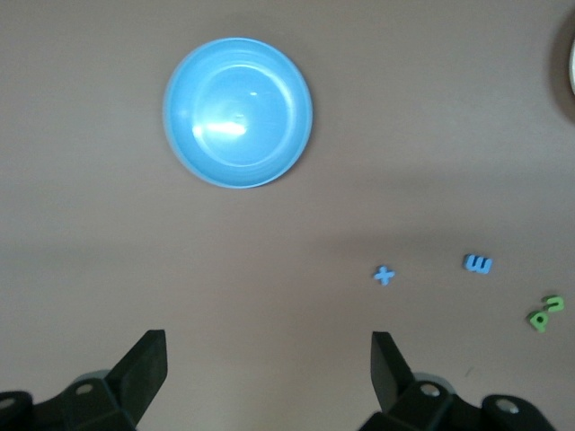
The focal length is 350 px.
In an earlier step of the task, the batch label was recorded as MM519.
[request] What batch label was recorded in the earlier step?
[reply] The recorded batch label was MM519.
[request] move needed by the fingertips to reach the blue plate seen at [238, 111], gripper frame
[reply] 6.4 centimetres to the left / 18.5 centimetres up / 34.4 centimetres forward
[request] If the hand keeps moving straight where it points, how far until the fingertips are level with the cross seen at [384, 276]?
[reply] approximately 36.6 centimetres
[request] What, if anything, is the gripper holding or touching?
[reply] The gripper is not holding or touching any object.
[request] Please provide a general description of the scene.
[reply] A blue round plate rests on a plain greyish-beige surface, with a few small blue and green character-shaped pieces to its lower right. Two black gripper fingers are visible along the bottom edge, and part of a white rounded object appears at the right edge.
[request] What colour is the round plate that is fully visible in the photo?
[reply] The fully visible round plate is blue.
